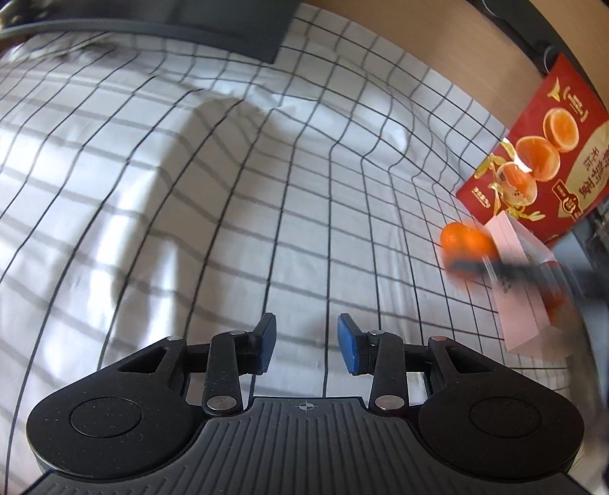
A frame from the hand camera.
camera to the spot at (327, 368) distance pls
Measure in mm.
183 mm
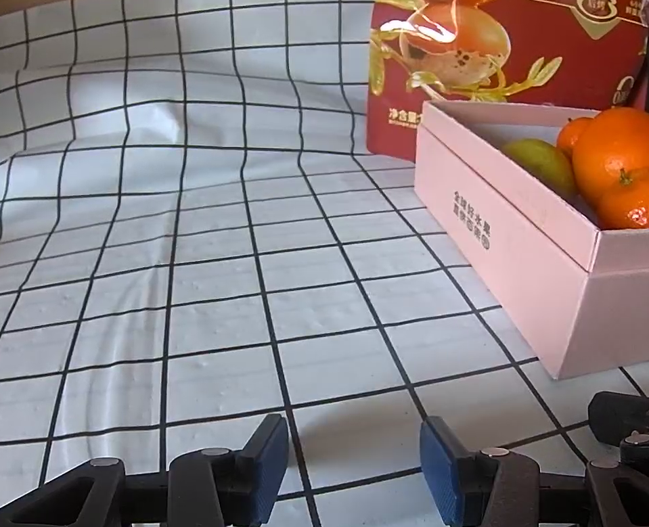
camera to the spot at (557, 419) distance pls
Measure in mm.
172 mm
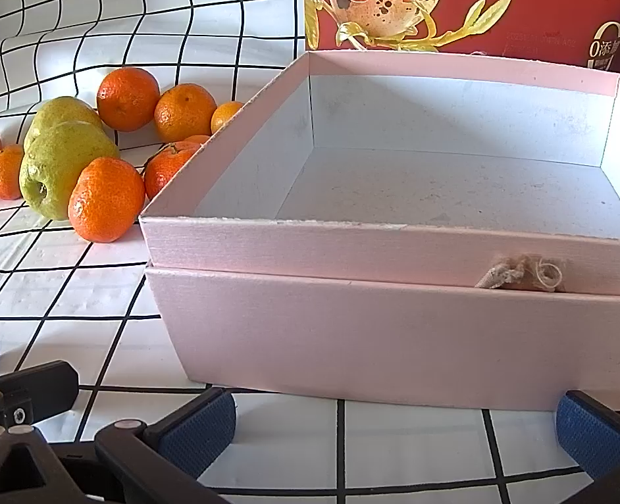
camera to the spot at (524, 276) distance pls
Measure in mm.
115 mm
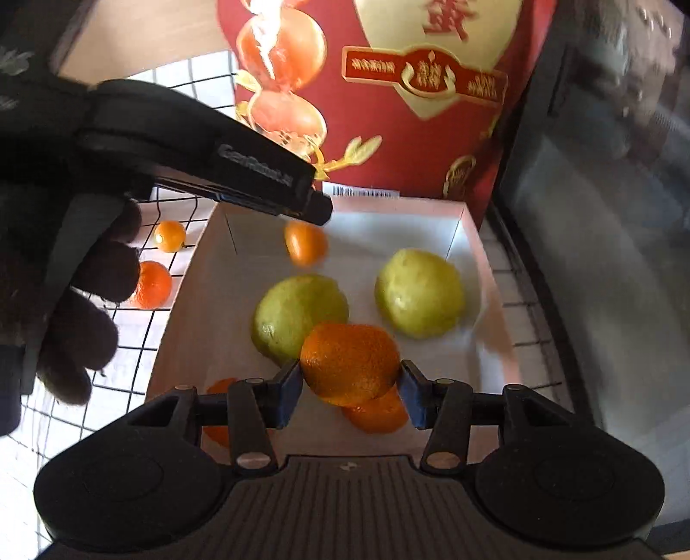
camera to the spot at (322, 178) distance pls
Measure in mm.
264 mm
